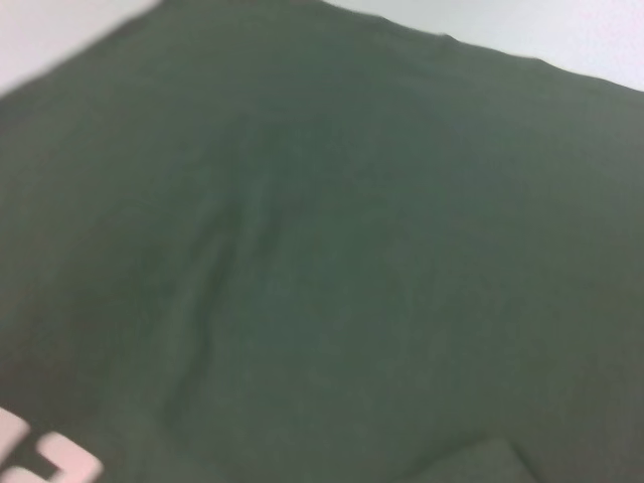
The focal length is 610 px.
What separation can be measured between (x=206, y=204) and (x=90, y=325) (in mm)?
114

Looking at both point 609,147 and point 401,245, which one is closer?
point 401,245

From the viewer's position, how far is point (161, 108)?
0.48m

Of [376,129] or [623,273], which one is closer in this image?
[623,273]

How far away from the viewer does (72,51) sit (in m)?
0.53

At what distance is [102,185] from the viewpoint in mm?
414

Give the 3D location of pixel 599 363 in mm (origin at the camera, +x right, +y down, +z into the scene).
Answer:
(151, 67, 342)

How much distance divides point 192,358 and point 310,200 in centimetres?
14.4

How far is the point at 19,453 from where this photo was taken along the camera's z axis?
27.8 centimetres

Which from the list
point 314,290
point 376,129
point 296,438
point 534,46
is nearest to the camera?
point 296,438

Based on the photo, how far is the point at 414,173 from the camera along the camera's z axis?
0.45 metres

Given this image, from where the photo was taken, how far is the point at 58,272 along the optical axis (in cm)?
35.8

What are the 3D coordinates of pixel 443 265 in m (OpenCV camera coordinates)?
(0.073, 0.014, 0.385)

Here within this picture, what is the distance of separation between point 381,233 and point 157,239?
14.3cm

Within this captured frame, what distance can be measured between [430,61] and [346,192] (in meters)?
0.20

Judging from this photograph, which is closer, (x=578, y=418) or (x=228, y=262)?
(x=578, y=418)

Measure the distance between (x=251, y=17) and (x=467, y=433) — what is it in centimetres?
45.5

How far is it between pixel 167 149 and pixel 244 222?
96 mm

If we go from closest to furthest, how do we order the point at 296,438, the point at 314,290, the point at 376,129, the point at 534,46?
the point at 296,438 < the point at 314,290 < the point at 376,129 < the point at 534,46

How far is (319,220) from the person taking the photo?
40.5 centimetres

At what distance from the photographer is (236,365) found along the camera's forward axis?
32.2 centimetres

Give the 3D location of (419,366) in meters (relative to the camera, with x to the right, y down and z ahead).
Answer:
(0.049, 0.067, 0.331)

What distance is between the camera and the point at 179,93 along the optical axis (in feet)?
1.64
